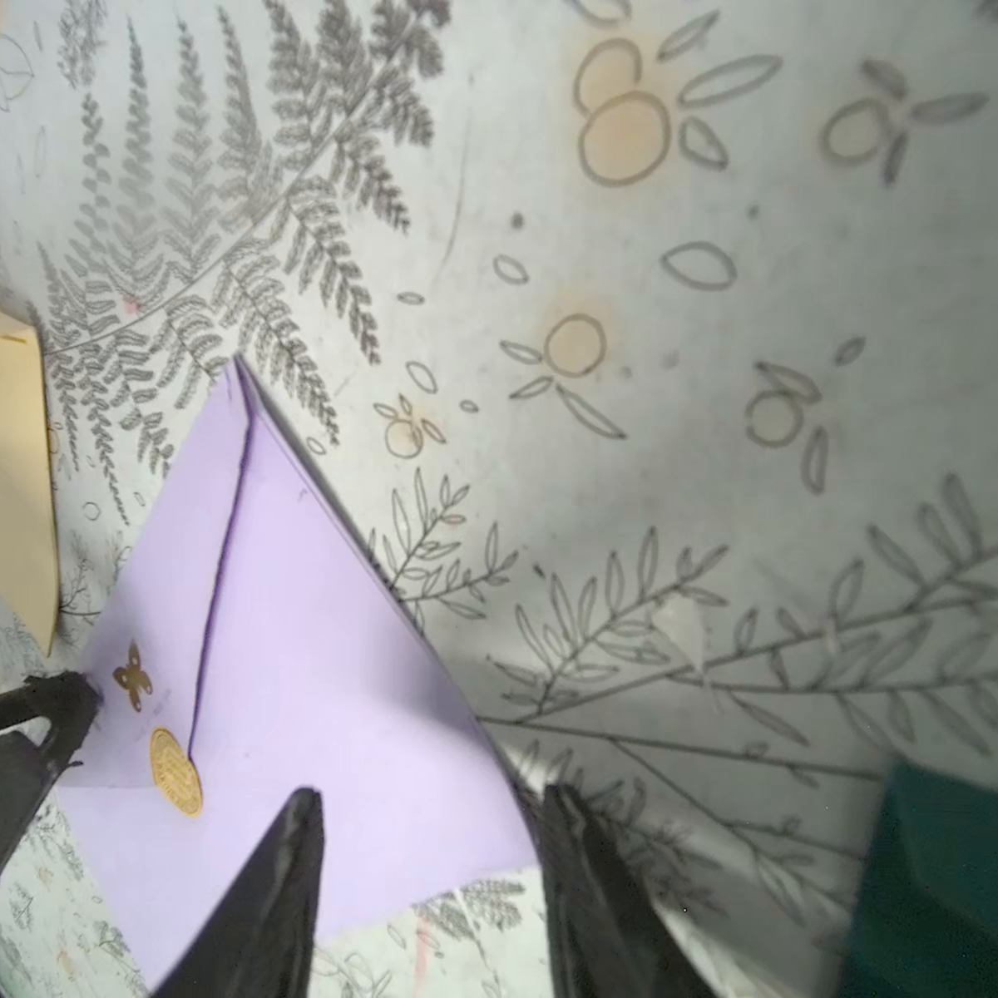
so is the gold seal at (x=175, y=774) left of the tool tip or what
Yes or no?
Yes
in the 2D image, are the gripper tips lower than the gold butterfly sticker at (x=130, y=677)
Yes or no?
Yes
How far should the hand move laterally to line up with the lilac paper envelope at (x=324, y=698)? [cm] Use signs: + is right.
-2.4
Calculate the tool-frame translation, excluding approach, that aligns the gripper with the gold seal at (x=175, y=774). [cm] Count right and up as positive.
-8.0, -6.0
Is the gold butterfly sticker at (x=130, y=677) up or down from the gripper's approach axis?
down
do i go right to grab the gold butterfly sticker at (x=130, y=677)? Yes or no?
No
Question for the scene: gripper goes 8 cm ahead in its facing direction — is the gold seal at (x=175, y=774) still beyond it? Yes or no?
No
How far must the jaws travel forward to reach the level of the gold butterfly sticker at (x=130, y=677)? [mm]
71
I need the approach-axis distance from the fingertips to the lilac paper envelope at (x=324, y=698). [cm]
3.0
